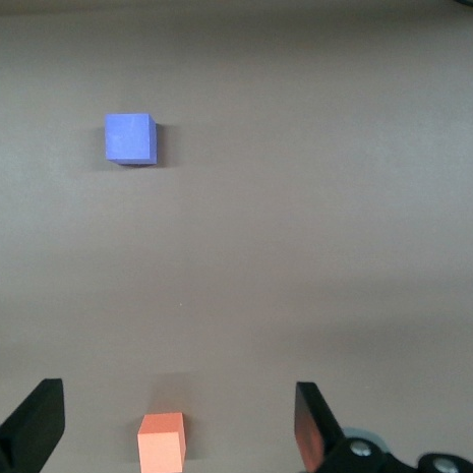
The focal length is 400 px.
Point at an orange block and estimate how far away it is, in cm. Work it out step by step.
Pixel: (163, 444)
Endpoints: (137, 443), (185, 443)
Apparent size = 185 − 137 = 48 px
Actual size ≈ 7.1 cm
Depth = focal length × actual size ÷ apparent size = 400 × 7.1 ÷ 48 = 59.2 cm
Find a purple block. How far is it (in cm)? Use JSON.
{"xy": [130, 138], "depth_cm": 52.2}
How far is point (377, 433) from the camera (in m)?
0.62
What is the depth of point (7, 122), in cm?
58.1
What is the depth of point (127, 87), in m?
0.57
